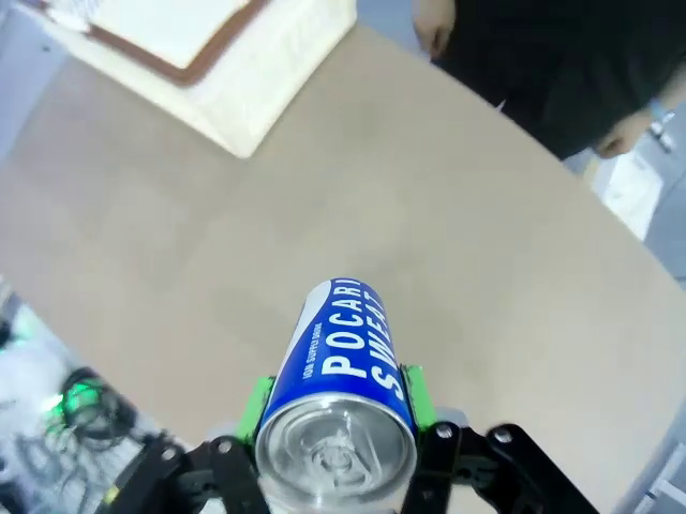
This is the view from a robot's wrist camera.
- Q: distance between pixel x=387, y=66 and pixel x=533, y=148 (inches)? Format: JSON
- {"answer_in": 8.0}
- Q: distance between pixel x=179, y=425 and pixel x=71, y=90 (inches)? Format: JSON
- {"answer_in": 23.3}
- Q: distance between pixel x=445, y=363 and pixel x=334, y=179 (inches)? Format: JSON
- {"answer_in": 9.8}
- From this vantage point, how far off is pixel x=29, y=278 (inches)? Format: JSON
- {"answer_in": 21.1}
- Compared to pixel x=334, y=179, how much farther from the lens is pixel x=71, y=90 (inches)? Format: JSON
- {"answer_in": 3.0}
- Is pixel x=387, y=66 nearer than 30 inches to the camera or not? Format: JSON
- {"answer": true}
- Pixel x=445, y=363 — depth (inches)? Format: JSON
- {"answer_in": 16.8}
